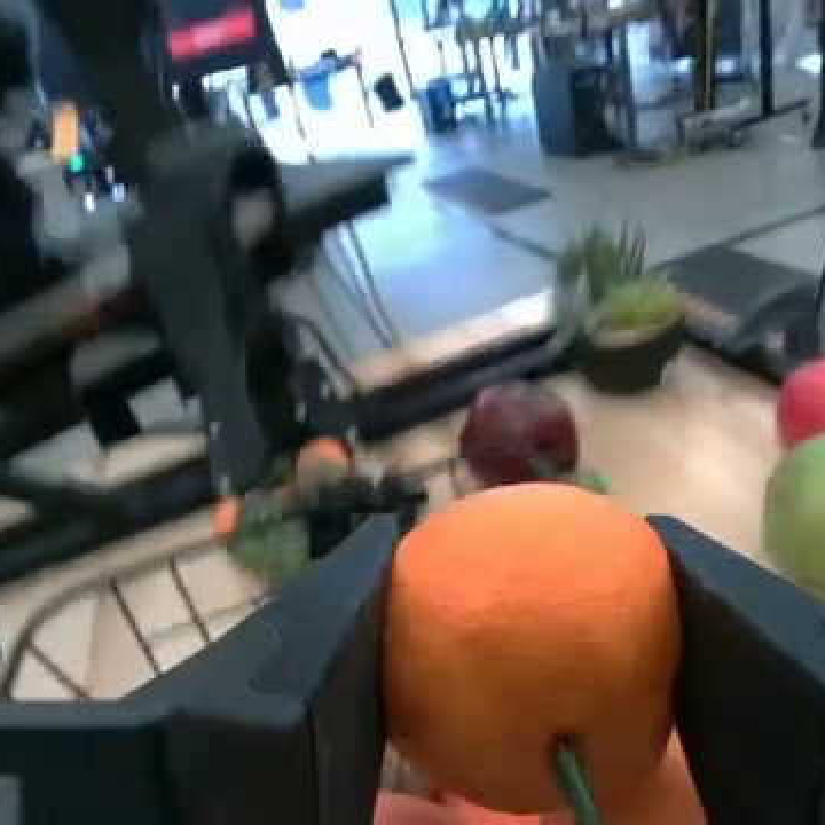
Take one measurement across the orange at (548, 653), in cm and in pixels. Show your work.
Physical span ≈ 3.5 cm
Edge pixels: (386, 653), (681, 653)
Span in pixels = 681 - 386 = 295 px
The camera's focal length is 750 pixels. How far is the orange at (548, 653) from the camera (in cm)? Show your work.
Depth = focal length · physical span / span in pixels = 750 · 3.5 / 295 = 8.9 cm
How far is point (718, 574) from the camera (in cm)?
8.6
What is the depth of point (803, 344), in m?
0.626
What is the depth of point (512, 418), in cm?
49.0
